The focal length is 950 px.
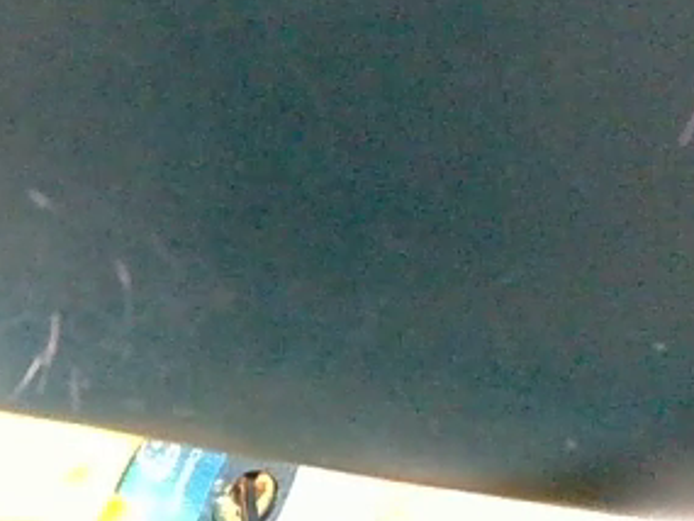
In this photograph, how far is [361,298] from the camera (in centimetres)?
6.5

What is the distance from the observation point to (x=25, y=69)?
0.196 feet

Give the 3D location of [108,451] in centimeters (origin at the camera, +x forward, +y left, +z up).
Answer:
(11.8, 3.0, -2.4)

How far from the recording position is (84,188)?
6.2 centimetres

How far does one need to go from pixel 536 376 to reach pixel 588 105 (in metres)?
0.02

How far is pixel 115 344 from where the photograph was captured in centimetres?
6.6

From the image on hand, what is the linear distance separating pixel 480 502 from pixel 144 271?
0.401 ft

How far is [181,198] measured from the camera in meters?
0.06

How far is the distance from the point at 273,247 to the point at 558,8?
0.079ft

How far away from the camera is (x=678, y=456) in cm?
7.0

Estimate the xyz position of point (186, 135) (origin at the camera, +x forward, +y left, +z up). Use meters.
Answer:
(0.061, 0.011, 0.008)

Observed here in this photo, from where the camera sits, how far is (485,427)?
0.229ft

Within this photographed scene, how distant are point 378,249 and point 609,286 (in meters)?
0.02

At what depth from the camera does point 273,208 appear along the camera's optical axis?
0.207 feet

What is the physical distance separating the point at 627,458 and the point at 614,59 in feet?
0.09

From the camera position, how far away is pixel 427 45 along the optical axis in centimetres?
6.2

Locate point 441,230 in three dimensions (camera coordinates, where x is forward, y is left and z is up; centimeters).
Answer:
(6.4, -0.6, 0.2)
